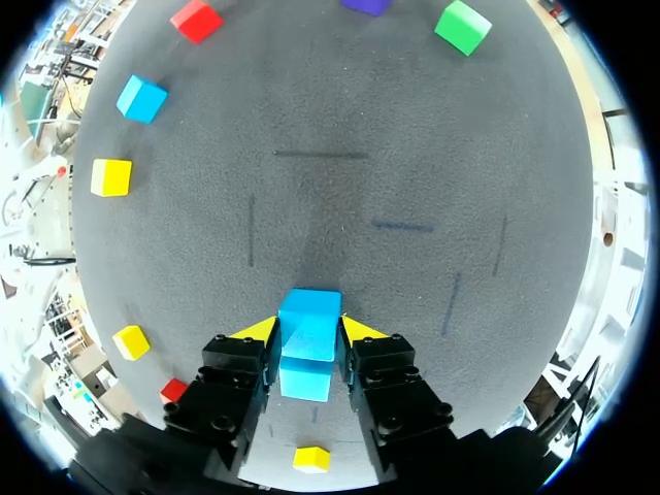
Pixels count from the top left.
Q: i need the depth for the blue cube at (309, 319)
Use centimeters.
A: The depth of the blue cube at (309, 319) is 9.6 cm.
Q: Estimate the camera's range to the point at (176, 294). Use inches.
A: The point at (176, 294) appears at a camera distance of 5.7 in.
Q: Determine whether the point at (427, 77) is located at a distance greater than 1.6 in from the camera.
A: yes
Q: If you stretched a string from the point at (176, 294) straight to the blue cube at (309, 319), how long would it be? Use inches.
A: Measured point to point, the point at (176, 294) and the blue cube at (309, 319) are 4.7 in apart.
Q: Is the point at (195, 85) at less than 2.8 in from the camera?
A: no
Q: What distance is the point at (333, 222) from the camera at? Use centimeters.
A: The estimated depth of the point at (333, 222) from the camera is 11.9 cm.
